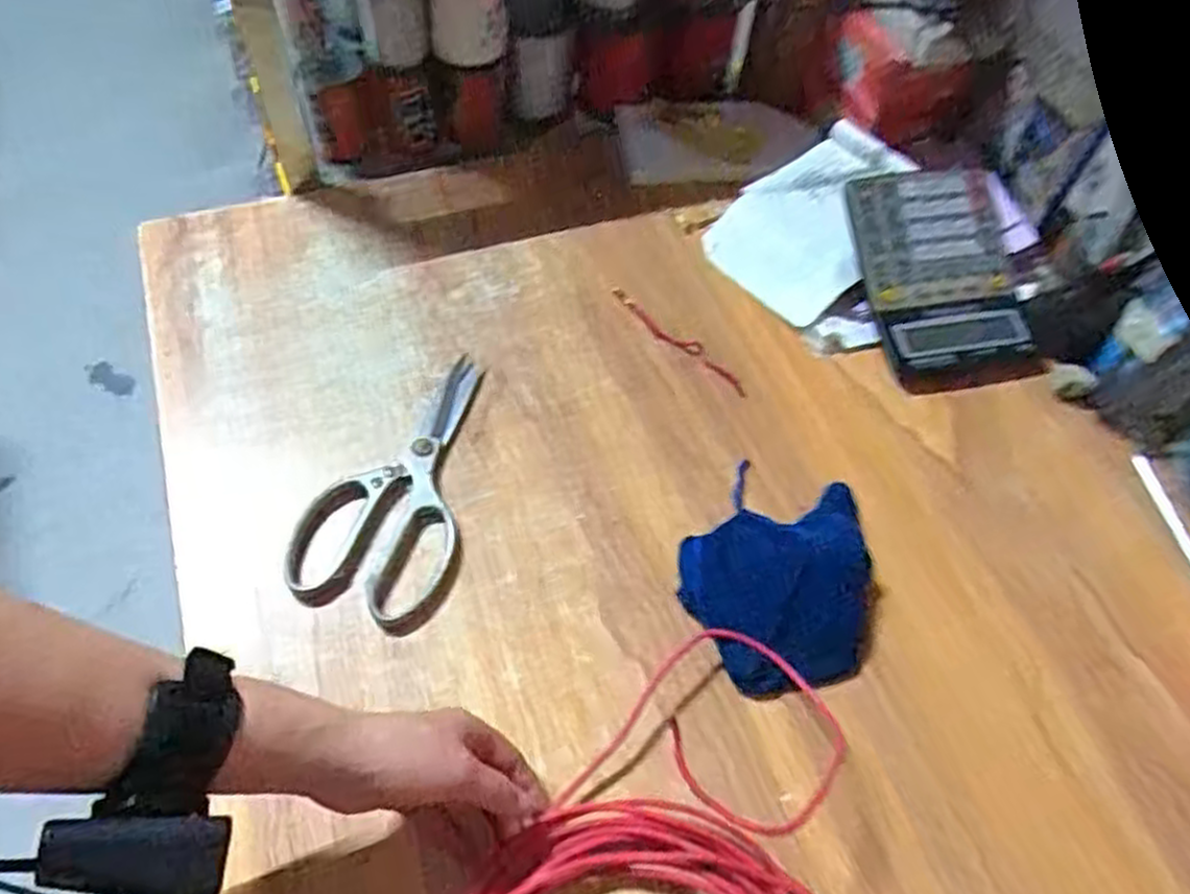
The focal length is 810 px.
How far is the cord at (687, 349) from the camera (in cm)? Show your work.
Edges: (612, 295), (741, 384)
Actual span across the view ≈ 13.2 cm
Span in pixels = √((741 − 612)² + (384 − 295)²) = 157 px
Depth = focal length × actual span ÷ span in pixels = 810 × 13.2 ÷ 157 = 68.1 cm
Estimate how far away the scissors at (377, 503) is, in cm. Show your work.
Edges: (484, 375), (283, 576)
Actual span across the view ≈ 20.5 cm
Span in pixels = √((484 − 283)² + (576 − 375)²) = 284 px
Depth = focal length × actual span ÷ span in pixels = 810 × 20.5 ÷ 284 = 58.5 cm
